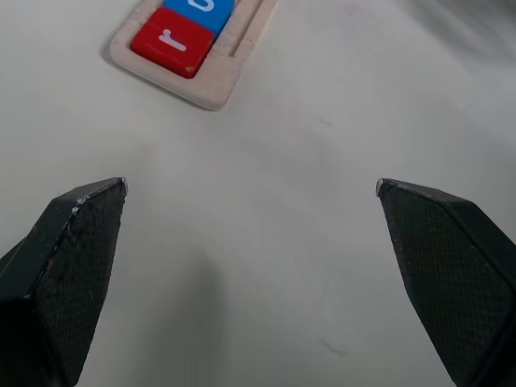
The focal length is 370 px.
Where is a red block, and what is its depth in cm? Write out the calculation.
Pixel: (170, 39)
Edges: (143, 26), (205, 57)
Size in the image = √((205 − 143)² + (57 − 26)²) = 69 px
Physical size ≈ 3.1 cm
Depth = focal length × physical size ÷ size in the image = 370 × 3.1 ÷ 69 = 16.6 cm
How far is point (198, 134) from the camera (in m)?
0.15
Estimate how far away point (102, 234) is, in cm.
8.3
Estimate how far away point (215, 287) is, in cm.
12.6
